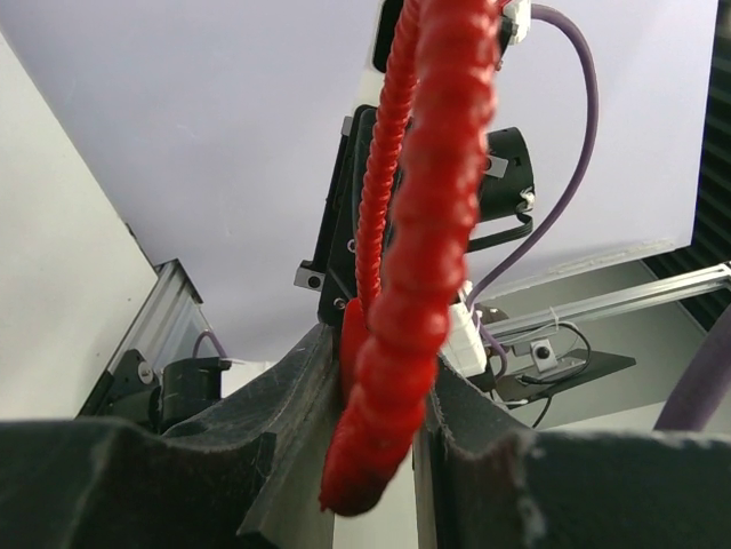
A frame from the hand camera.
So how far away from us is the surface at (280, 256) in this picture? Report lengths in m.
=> 0.842 m
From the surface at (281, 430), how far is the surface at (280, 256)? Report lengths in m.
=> 0.779 m
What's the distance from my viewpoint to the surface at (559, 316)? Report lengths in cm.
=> 88.5 cm
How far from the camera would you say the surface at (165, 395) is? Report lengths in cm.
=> 54.9 cm
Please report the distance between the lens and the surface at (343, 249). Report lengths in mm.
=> 238 mm
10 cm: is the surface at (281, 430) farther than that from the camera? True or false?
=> False
